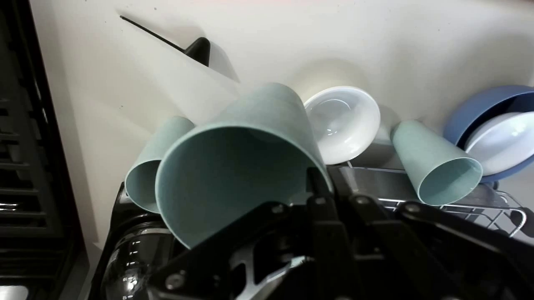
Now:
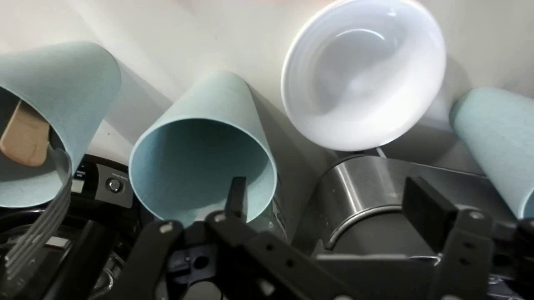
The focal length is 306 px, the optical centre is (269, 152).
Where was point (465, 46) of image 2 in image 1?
[393, 101]
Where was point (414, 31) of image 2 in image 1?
[362, 100]
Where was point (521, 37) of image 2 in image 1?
[424, 94]
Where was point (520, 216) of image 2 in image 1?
[418, 196]
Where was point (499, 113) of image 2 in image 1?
[411, 140]
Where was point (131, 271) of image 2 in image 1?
on the gripper
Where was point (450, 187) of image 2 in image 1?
[387, 182]
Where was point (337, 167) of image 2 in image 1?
hidden
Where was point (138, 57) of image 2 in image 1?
[206, 121]
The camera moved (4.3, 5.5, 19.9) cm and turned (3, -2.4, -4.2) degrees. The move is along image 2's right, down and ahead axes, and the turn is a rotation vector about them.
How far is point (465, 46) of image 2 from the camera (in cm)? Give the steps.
Same point in image 1: (393, 101)
Lens distortion: small
Without the rotation = (393, 101) rotated by (-3, 2.4, 4.2) degrees = (410, 126)
Disparity in y = 126 − 46 = 80 px
Pixels from centre = 126 − 152 = -26 px
Depth = (focal length × move down − pixels from centre × move ahead) / disparity = (306 × 5.5 − (-26) × 19.9) / 80 = (1683 − (-517.4)) / 80 = 2200.4 / 80 = 27.5 cm
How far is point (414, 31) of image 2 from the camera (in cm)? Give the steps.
Same point in image 1: (362, 100)
Lens distortion: small
Without the rotation = (362, 100) rotated by (-3, 2.4, 4.2) degrees = (378, 123)
Disparity in y = 123 − 31 = 92 px
Pixels from centre = 123 − 152 = -29 px
Depth = (focal length × move down − pixels from centre × move ahead) / disparity = (306 × 5.5 − (-29) × 19.9) / 92 = (1683 − (-577.1)) / 92 = 2260.1 / 92 = 24.6 cm
